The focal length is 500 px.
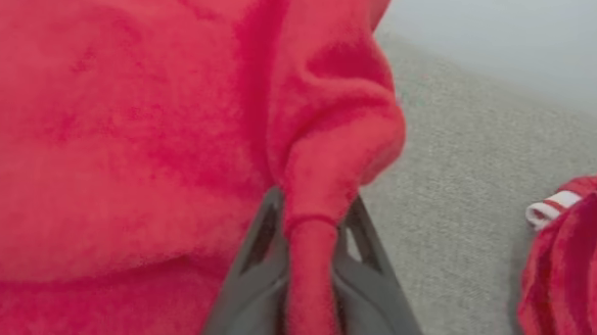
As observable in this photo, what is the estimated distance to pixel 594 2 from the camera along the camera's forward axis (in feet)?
1.152

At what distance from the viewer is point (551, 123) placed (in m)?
0.266

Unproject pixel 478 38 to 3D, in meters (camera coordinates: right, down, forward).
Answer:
(0.147, -0.105, 0.399)

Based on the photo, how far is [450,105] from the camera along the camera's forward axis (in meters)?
0.250

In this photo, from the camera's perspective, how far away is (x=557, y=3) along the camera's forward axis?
0.360 m

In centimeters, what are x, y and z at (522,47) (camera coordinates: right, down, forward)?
(18.2, -9.7, 39.5)

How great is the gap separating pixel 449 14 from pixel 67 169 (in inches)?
13.36

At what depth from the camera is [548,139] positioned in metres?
0.255

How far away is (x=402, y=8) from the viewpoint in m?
0.400

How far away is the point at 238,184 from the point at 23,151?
0.056 metres

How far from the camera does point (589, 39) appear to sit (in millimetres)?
374

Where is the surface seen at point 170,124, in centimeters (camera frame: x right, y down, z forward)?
(-3.4, -1.2, 13.6)

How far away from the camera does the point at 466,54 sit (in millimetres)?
414

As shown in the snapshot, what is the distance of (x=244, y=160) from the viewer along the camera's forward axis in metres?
0.133
